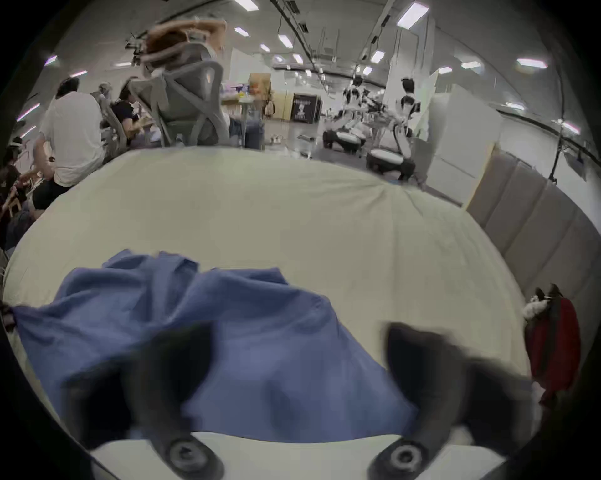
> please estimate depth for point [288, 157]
Approximately 63.3 centimetres.
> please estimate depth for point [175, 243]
Approximately 23.8 centimetres.
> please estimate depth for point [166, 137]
Approximately 67.5 centimetres.
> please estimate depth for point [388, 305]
Approximately 20.7 centimetres.
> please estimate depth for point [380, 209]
Approximately 40.8 centimetres.
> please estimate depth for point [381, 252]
Approximately 28.7 centimetres.
